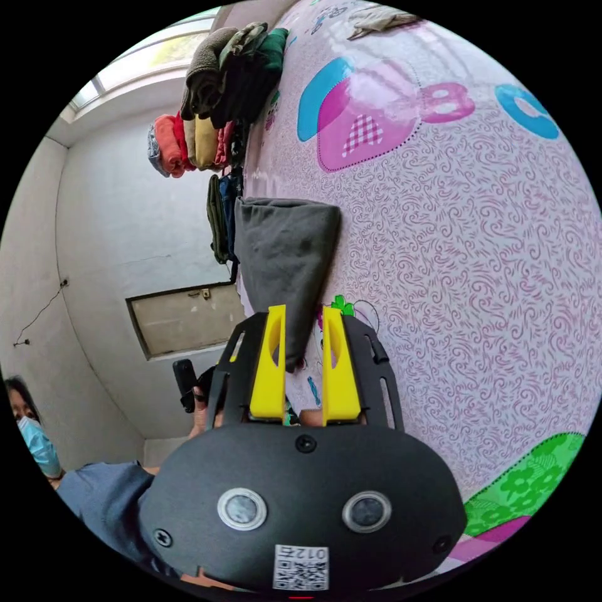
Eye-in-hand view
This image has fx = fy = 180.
measured depth of pixel <375, 269>	5 in
farther target (pixel <153, 365>, pixel <340, 297>)	Pixel <153, 365>
pixel of the dark gray pants	<282, 263>
